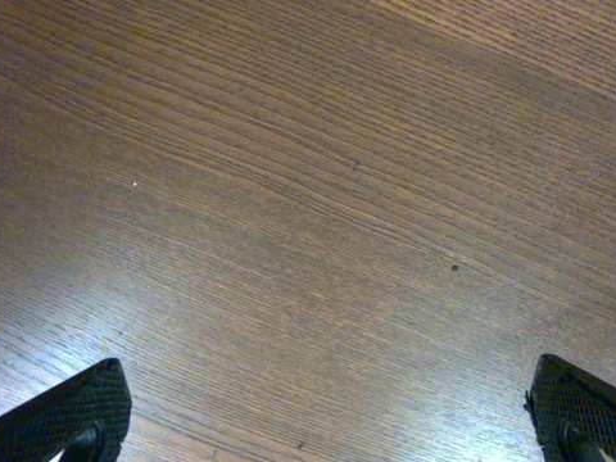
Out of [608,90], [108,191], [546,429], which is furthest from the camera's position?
[108,191]

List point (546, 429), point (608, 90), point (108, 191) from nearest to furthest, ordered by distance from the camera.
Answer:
point (546, 429)
point (608, 90)
point (108, 191)

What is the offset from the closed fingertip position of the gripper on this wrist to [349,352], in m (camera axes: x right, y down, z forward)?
(0.019, 0.035, 0.142)

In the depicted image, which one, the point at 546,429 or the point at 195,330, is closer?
the point at 546,429

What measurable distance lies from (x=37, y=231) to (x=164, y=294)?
8.1 cm

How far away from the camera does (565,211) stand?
0.206m

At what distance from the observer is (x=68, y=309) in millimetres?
254

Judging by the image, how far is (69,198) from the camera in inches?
9.47

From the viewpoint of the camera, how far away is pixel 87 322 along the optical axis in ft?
0.835

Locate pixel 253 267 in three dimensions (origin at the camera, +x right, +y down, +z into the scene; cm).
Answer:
(-3.0, 2.0, 23.4)

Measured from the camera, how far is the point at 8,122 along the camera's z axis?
237mm

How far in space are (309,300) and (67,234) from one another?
0.471 feet

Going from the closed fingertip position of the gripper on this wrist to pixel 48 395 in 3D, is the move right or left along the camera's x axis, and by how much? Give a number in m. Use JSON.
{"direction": "left", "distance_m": 0.051}

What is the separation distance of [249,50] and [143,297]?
149 millimetres

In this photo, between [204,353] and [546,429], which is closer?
[546,429]

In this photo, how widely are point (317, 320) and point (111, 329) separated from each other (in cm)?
12.4

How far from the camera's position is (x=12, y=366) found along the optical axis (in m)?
0.267

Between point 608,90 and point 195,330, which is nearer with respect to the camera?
point 608,90

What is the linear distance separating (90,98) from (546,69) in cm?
23.4

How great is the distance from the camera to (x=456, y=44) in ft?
0.653

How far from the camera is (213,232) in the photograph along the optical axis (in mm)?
233

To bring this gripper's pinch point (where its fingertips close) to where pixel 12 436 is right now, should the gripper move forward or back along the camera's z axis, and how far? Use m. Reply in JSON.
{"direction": "back", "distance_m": 0.030}

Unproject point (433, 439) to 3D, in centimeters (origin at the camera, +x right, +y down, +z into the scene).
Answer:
(7.4, 12.4, 24.1)

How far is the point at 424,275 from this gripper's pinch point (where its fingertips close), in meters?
0.140

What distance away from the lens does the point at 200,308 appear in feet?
0.798

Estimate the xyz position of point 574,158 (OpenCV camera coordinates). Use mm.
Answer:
(135, -37, 201)

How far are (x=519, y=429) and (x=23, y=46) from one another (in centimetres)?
34.5
